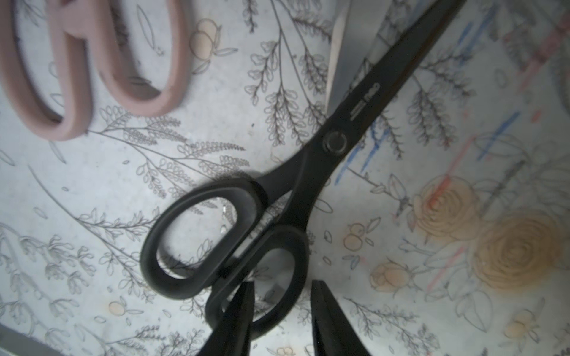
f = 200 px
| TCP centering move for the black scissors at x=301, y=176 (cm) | right by 0.7 / up by 5.2 |
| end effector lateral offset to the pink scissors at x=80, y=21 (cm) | left by 7.1 |
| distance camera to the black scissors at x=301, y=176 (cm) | 8.1 |
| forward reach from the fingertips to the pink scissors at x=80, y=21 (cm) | 2.1 |
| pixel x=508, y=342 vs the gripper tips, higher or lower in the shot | lower |
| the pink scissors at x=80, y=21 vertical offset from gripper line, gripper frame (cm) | up by 10.2 |
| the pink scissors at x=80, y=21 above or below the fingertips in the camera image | above |
